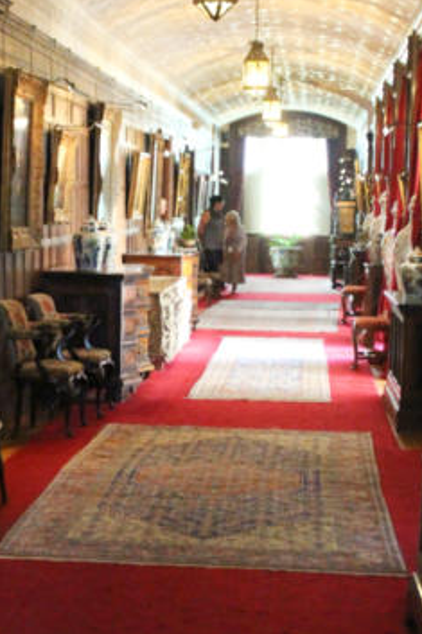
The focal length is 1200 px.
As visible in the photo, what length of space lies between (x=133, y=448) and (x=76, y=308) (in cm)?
246

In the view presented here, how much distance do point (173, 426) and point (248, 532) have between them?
10.7ft

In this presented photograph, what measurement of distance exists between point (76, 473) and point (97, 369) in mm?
2401

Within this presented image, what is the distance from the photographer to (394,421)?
400 inches

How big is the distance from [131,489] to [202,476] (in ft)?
1.95

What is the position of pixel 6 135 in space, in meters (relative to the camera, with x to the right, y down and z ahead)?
(-1.61, -1.42, 9.48)

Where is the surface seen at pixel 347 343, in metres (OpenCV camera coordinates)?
(1.84, 0.37, 16.33)

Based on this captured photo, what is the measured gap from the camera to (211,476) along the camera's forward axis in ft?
26.7

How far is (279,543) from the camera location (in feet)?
21.5

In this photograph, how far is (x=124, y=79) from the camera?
16.1 meters

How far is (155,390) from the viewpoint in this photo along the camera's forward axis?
39.3ft

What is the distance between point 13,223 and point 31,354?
108 centimetres

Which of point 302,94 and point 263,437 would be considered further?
point 302,94

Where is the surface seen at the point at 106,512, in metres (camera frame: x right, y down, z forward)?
(-0.62, 1.17, 7.12)

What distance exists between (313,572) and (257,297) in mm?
18356

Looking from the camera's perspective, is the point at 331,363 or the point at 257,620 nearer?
the point at 257,620

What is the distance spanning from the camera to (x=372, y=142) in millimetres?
22618

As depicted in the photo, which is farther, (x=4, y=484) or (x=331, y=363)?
(x=331, y=363)

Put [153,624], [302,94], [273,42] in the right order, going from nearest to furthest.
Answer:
1. [153,624]
2. [273,42]
3. [302,94]

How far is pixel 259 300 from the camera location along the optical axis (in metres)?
23.4

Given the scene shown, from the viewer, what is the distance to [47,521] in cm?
689

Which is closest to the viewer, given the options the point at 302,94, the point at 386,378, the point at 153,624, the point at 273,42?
the point at 153,624

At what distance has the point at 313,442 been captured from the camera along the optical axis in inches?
370
